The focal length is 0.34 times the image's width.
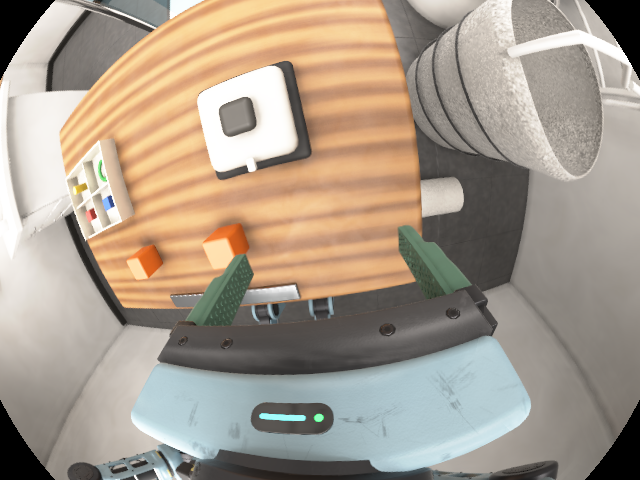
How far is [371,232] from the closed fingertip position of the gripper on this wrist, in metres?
0.14

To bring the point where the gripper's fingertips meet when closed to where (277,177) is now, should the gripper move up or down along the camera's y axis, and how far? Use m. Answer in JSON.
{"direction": "up", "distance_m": 0.084}

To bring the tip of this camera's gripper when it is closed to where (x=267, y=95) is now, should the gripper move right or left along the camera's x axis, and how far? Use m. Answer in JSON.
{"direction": "left", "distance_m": 0.052}

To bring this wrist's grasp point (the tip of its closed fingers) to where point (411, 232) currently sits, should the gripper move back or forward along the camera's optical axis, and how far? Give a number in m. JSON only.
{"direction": "back", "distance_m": 0.024}

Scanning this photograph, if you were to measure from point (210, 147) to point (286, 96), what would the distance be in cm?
9.5

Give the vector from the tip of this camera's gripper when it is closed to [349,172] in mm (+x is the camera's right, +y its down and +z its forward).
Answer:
(33, -88, 90)

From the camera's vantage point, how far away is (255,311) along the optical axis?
79.1 cm

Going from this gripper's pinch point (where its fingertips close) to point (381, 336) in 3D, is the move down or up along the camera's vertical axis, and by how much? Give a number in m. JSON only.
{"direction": "down", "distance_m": 0.017}

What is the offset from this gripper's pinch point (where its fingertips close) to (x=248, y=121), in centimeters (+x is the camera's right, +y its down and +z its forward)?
(-6.6, -11.7, 1.7)

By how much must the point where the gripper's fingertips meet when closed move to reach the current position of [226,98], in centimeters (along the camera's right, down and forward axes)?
(-9.5, -15.2, 1.8)

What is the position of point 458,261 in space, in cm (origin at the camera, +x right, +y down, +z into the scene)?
(91.1, 14.1, 121.1)

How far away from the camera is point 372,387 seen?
0.04 m

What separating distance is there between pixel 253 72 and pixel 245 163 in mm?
98

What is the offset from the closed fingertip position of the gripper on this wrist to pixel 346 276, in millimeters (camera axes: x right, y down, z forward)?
(37, 43, 152)

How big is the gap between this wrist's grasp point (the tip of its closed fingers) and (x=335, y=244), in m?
0.13

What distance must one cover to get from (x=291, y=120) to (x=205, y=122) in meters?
0.09

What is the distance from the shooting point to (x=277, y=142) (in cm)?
19.2

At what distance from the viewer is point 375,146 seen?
0.23m

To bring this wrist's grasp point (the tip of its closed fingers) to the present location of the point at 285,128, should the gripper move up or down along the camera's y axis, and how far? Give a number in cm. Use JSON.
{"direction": "up", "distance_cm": 11.6}

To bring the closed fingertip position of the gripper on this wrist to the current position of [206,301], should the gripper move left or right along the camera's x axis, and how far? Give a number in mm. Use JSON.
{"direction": "left", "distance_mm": 64}
